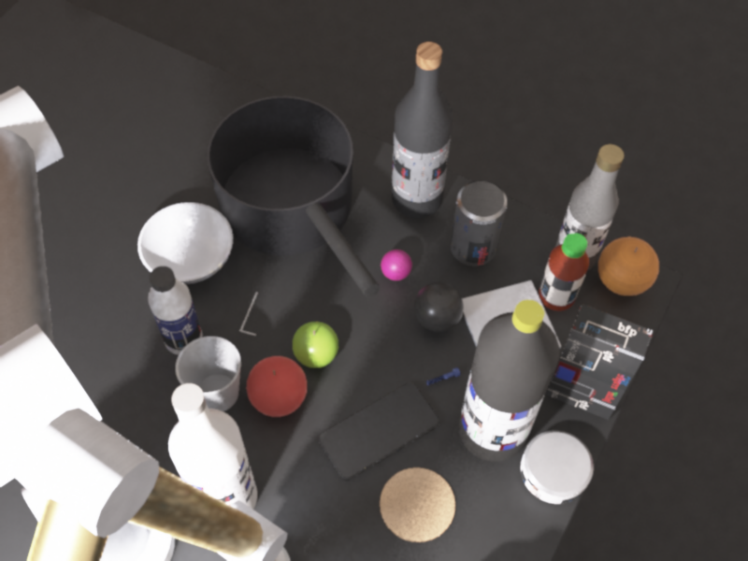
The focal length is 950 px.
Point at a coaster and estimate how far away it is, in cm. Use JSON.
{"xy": [417, 505], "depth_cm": 116.5}
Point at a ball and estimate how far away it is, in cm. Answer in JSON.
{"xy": [396, 265], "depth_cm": 130.0}
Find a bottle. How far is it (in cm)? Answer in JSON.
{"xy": [565, 273], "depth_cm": 123.1}
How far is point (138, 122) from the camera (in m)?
1.475
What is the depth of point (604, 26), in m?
2.886
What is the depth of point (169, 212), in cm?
134.9
